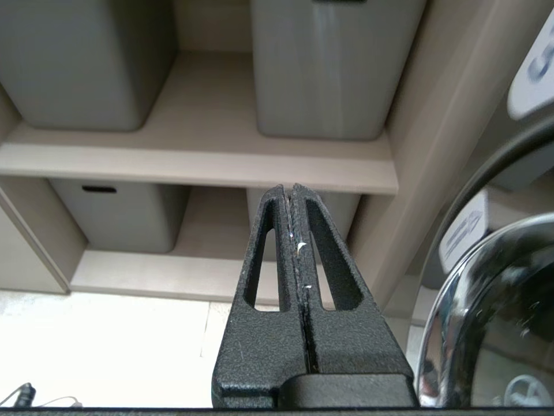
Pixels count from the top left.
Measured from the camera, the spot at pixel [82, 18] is 52.8 cm away.
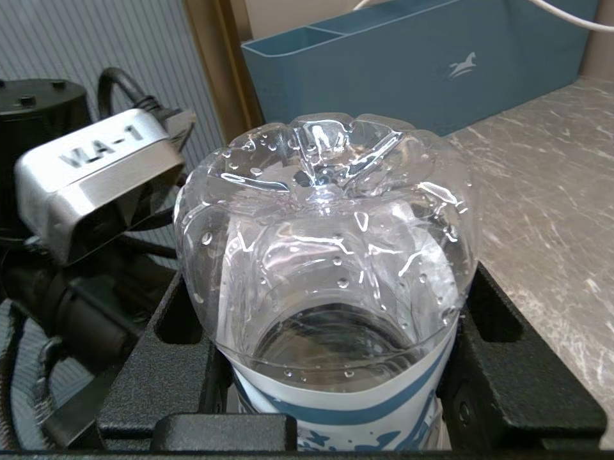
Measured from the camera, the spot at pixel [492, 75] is 59.7 cm away.
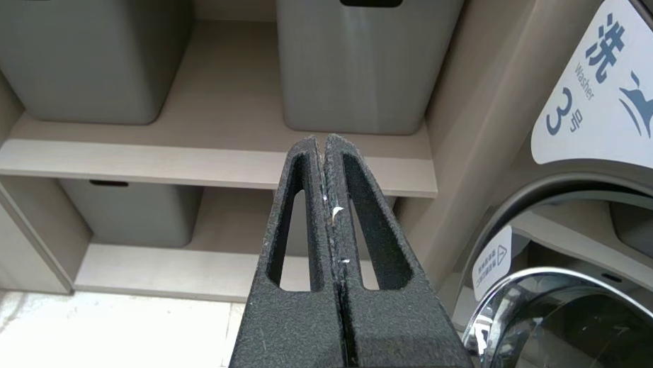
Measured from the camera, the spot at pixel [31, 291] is 99.9 cm away.
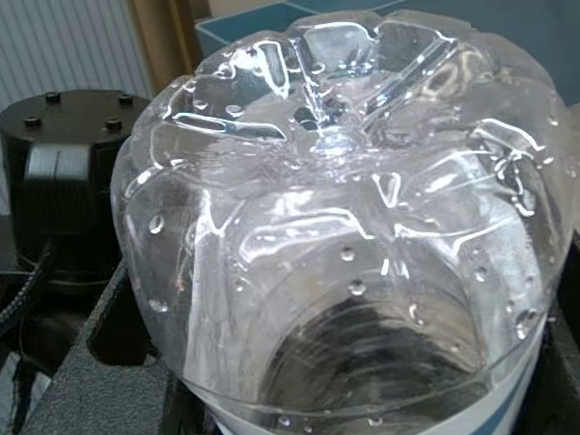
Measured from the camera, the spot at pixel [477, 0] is 58.2 cm away.
